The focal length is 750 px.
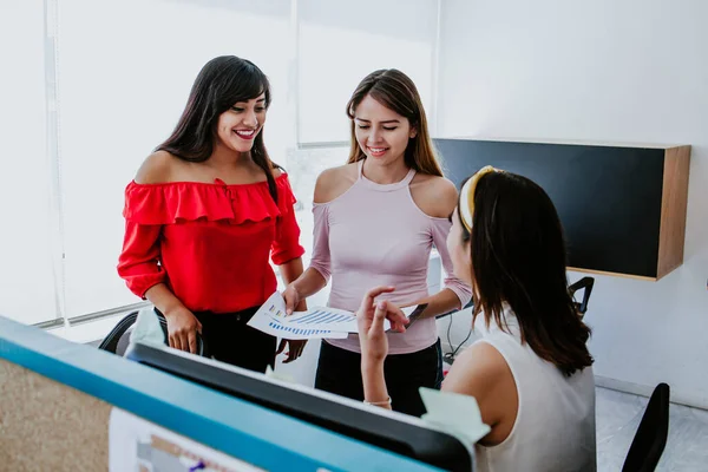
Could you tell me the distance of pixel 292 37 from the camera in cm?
330

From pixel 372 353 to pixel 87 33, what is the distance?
5.29ft

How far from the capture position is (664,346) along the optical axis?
11.9ft

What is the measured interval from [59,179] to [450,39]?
2.53 meters

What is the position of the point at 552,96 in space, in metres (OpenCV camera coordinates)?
(1.02, -0.72, 3.85)

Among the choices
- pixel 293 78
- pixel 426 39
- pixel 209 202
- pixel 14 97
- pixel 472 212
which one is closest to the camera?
pixel 472 212

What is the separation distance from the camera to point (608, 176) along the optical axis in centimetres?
329

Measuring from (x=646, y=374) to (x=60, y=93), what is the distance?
116 inches

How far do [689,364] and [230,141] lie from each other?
275cm

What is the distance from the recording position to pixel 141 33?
2.57 meters

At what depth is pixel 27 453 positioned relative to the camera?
103cm

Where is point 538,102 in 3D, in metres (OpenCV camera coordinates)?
(0.96, -0.70, 3.90)

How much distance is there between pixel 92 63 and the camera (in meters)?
2.43

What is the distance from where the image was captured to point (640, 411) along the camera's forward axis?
3.52 m

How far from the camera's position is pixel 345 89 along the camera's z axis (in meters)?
3.67

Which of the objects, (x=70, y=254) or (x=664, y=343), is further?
(x=664, y=343)

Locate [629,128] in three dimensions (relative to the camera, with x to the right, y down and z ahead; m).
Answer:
(1.33, -0.52, 3.62)

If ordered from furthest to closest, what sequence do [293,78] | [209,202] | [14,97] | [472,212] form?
1. [293,78]
2. [14,97]
3. [209,202]
4. [472,212]

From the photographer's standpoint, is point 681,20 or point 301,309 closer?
point 301,309

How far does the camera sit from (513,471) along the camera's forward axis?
1.14 metres

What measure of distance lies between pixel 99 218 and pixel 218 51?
0.81 meters

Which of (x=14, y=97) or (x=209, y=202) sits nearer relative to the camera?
(x=209, y=202)

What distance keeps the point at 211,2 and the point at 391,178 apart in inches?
51.5
